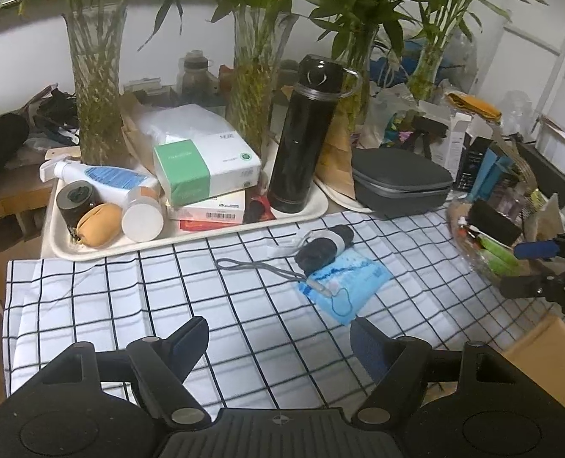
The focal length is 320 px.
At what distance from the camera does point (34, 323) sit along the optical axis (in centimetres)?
25.9

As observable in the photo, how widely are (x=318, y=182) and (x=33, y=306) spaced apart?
1.599ft

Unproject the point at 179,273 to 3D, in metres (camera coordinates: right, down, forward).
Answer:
(-0.126, 0.053, 0.366)

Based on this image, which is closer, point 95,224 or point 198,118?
point 95,224

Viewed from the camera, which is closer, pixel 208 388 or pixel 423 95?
pixel 208 388

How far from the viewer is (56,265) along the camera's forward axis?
1.062ft

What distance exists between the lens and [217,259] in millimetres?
397

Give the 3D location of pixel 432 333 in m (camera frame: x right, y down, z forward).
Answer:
(0.200, 0.136, 0.366)

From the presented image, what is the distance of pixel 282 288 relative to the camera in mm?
382

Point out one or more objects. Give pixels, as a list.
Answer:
- brown cardboard box (554, 375)

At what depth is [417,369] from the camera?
72 mm

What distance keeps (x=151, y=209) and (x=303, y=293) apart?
21.3cm

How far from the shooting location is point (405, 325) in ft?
1.212

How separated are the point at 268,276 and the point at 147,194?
188 millimetres

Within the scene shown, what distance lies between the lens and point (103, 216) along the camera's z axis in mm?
351

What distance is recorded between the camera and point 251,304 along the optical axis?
0.355 meters

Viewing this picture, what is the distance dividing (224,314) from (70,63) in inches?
36.30

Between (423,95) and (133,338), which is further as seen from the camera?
(423,95)
